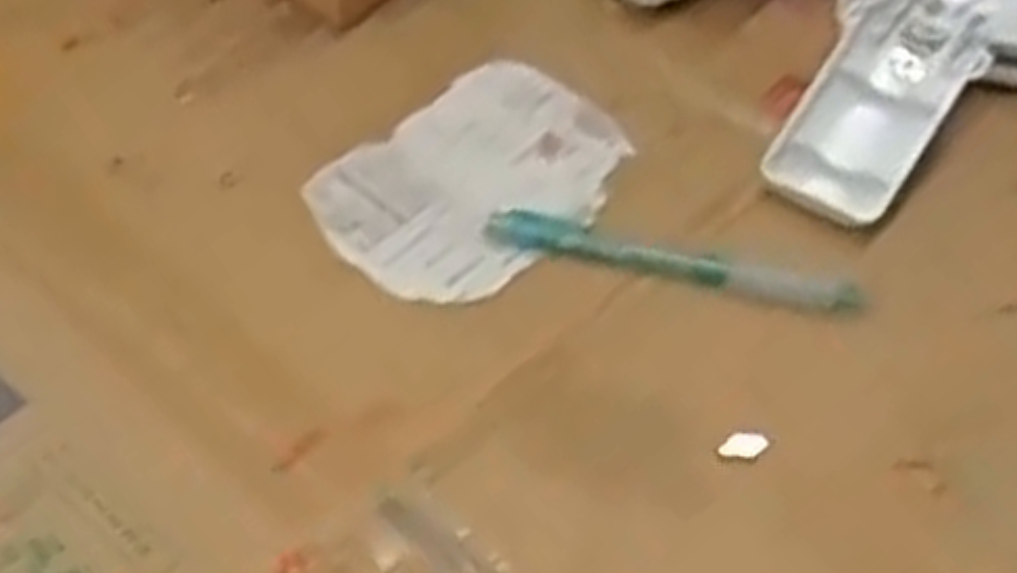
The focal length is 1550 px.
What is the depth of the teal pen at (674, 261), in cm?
54.9
